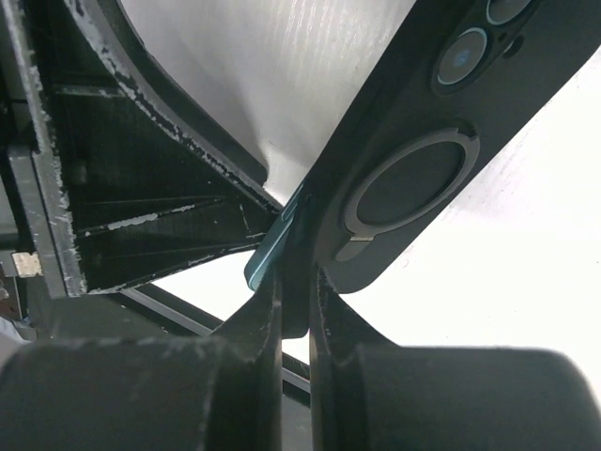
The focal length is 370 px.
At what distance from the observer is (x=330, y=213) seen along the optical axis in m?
0.126

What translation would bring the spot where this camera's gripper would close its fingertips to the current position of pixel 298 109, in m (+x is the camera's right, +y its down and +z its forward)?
(-0.001, -0.075, 0.024)

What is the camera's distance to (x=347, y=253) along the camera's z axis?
0.516 ft

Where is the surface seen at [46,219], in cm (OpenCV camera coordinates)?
(-7.2, -0.3, 10.0)

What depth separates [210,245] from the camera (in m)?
0.137

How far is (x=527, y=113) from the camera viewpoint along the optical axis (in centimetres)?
13.8

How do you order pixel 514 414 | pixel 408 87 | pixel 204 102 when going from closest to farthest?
pixel 514 414 < pixel 408 87 < pixel 204 102

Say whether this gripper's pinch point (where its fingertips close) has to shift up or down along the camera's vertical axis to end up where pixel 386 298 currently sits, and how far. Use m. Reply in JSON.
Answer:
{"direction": "down", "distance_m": 0.022}

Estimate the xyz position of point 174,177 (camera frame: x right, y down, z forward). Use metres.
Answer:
(-0.043, -0.018, 0.121)

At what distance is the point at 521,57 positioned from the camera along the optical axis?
115 millimetres

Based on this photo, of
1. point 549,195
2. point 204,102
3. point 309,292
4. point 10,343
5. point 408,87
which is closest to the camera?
point 408,87

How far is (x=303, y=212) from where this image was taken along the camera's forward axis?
0.124m

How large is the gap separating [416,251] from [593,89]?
9.9 centimetres

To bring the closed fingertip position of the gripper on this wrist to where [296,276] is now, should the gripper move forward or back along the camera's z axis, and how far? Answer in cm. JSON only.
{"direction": "back", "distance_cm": 2.3}

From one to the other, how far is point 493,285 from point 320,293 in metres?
0.121

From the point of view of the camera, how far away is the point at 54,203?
9.9 cm

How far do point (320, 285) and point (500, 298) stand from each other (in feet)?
0.398

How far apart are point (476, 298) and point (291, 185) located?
0.376 ft

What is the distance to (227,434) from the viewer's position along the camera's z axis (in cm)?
3.8

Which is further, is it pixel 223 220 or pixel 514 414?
pixel 223 220

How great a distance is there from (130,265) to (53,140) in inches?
1.82

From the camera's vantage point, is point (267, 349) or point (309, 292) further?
point (309, 292)

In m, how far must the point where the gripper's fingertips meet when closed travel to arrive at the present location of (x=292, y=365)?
0.125

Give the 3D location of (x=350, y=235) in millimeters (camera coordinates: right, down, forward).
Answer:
(20, 2, 147)

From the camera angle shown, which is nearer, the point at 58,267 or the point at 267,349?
the point at 267,349

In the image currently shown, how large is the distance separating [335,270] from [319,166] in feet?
0.198

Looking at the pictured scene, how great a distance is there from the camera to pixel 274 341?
0.077 m
